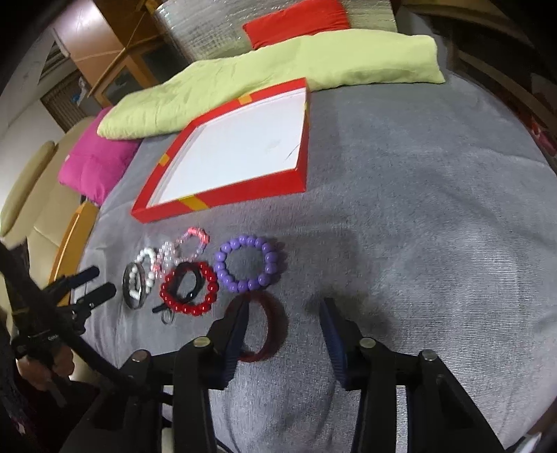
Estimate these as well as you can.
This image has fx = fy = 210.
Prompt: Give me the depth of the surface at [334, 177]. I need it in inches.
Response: 7.6

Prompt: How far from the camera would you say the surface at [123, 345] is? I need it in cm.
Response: 19.5

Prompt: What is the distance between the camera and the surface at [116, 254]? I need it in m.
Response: 0.282

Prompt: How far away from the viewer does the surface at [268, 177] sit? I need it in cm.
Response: 18.3

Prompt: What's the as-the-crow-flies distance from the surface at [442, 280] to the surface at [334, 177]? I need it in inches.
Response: 5.2

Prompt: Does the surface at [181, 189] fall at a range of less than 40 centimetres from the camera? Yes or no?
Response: yes

